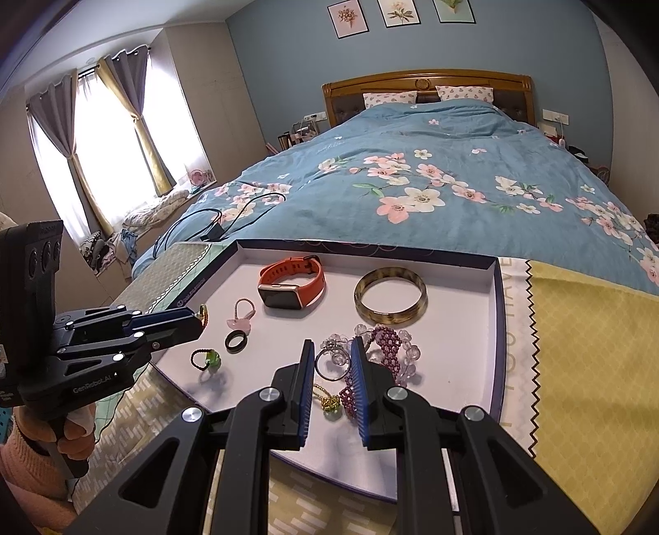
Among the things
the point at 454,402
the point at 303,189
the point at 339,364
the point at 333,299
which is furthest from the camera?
the point at 303,189

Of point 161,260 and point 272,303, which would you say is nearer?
point 272,303

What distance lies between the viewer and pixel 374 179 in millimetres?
537

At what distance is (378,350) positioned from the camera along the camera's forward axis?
0.572 ft

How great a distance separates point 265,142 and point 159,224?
156.7cm

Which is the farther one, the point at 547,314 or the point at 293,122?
the point at 293,122

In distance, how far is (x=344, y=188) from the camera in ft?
1.74

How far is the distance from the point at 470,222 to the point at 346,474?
419 millimetres

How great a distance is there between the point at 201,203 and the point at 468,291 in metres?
1.08

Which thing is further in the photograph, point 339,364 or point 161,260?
point 161,260

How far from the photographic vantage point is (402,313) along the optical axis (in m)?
0.19

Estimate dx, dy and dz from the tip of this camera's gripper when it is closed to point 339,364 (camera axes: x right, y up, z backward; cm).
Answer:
(0.5, -2.0, -4.8)

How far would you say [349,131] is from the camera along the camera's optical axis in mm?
1355

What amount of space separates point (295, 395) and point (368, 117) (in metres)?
1.91

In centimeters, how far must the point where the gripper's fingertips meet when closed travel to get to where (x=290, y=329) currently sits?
9.1

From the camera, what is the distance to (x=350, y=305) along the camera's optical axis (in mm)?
218

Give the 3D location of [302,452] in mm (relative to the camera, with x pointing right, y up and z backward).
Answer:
(-18, -104, -133)

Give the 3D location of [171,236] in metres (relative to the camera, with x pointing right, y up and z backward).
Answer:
(-0.599, 0.182, -0.806)

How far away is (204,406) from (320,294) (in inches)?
5.71

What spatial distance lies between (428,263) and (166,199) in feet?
7.64

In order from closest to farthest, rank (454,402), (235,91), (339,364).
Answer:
(454,402), (339,364), (235,91)

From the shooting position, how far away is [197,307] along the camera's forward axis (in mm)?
264

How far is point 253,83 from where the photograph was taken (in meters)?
2.03

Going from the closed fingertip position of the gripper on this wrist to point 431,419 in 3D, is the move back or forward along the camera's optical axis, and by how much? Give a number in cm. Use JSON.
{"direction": "back", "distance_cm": 6.3}

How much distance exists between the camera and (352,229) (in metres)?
0.45

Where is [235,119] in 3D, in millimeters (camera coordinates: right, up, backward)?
(-1000, 1747, -2114)

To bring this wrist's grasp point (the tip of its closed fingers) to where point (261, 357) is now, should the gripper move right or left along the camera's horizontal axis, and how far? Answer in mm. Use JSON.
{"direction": "left", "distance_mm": 58}
